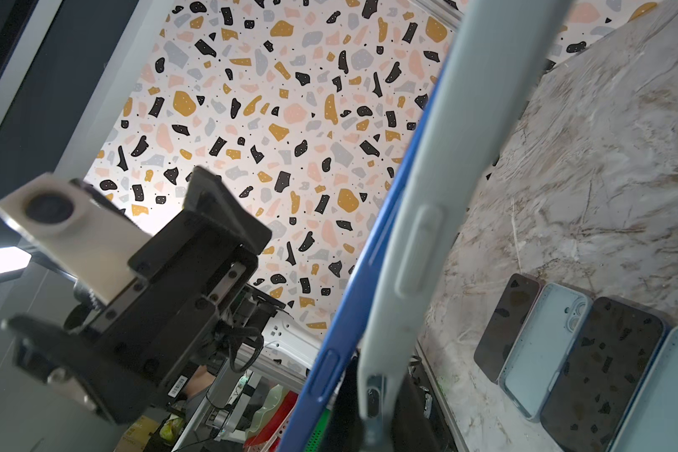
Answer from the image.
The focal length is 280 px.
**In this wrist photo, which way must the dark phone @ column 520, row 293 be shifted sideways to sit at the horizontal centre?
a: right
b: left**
b

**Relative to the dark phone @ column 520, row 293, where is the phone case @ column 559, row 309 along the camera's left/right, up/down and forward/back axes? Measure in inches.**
Right by 0.7 inches, down by 0.1 inches, back by 2.5 inches

